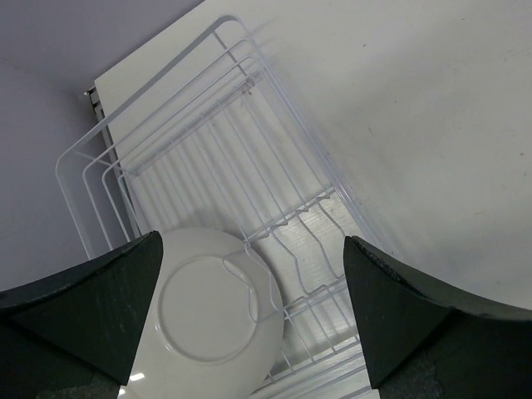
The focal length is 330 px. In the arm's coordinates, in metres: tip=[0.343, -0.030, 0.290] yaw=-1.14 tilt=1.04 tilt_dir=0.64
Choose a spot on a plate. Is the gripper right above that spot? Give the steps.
Plate: at (204, 348)
Where the gripper would land: (337, 241)
Gap right in the image ≈ -0.108 m
Gap up in the image ≈ -0.103 m
Image right, in the arm's axes = (cos(yaw), sin(yaw)) = (cos(-1.14), sin(-1.14)) = (0.418, -0.909)
Image up, in the arm's axes = (-sin(yaw), cos(yaw)) = (0.909, 0.418)
Move = gap right × image right + gap up × image up = -0.108 × (0.418, -0.909) + (-0.103) × (0.909, 0.418) = (-0.139, 0.055) m
Goal = tip + move = (0.343, -0.030) + (-0.139, 0.055) = (0.204, 0.025) m
Length of the move = √((-0.139)² + 0.055²) = 0.149 m
Lined up (within 0.02 m)? 0.149 ≥ 0.02, so no
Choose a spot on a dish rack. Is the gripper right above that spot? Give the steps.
Dish rack: at (209, 147)
Where the gripper would land: (337, 241)
Gap right in the image ≈ -0.183 m
Gap up in the image ≈ 0.137 m
Image right, in the arm's axes = (cos(yaw), sin(yaw)) = (cos(-1.14), sin(-1.14)) = (0.418, -0.909)
Image up, in the arm's axes = (-sin(yaw), cos(yaw)) = (0.909, 0.418)
Move = gap right × image right + gap up × image up = -0.183 × (0.418, -0.909) + 0.137 × (0.909, 0.418) = (0.048, 0.224) m
Goal = tip + move = (0.343, -0.030) + (0.048, 0.224) = (0.391, 0.194) m
Length of the move = √(0.048² + 0.224²) = 0.229 m
Lined up (within 0.02 m)? 0.229 ≥ 0.02, so no
